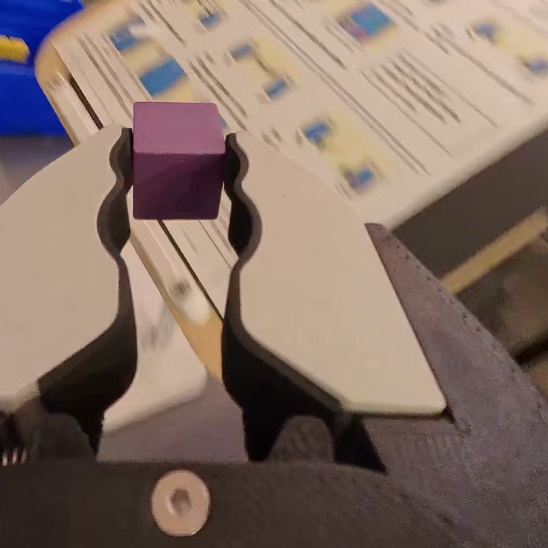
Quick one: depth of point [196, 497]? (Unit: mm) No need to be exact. 58 mm
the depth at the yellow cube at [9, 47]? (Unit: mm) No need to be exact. 554 mm
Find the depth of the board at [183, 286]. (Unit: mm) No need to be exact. 279 mm
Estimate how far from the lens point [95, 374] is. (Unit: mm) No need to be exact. 71 mm
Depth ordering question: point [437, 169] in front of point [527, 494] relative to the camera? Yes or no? no
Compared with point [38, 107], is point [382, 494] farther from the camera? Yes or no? no
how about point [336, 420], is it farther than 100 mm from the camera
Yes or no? no
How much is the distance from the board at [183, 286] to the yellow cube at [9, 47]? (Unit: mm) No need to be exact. 511 mm
